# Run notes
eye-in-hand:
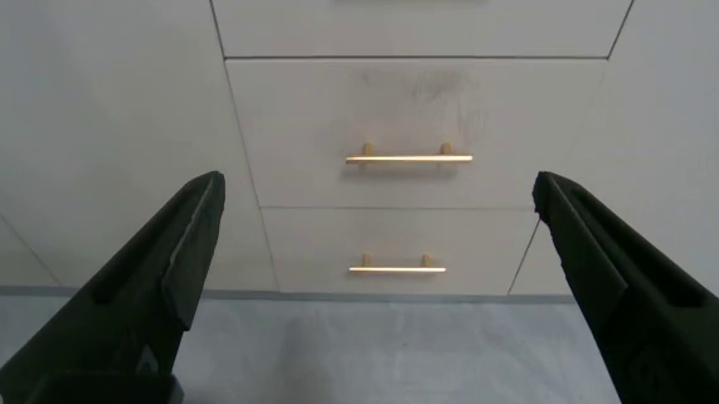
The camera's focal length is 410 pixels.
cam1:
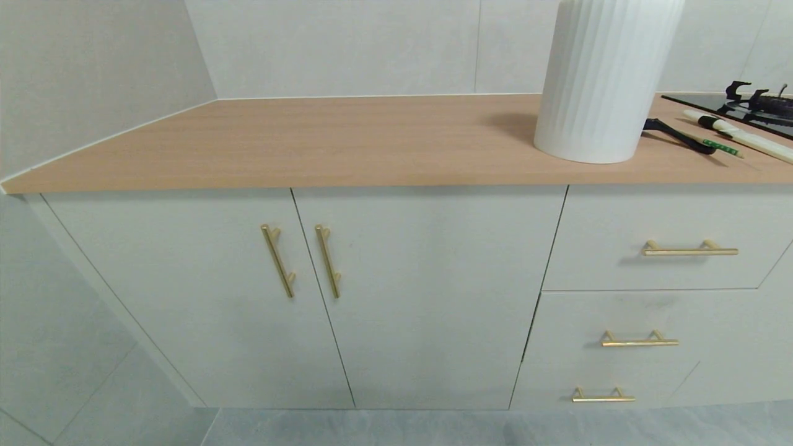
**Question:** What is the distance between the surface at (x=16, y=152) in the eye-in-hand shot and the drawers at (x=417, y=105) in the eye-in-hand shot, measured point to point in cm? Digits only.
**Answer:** 53.7

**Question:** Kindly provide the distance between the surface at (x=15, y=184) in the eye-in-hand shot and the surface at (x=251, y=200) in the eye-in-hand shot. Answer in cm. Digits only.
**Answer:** 34.3

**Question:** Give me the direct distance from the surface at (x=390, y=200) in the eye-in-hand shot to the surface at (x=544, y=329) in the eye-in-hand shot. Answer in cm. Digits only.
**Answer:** 42.5

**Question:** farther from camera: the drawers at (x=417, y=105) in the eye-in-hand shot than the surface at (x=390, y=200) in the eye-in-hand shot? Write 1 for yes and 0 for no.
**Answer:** 0

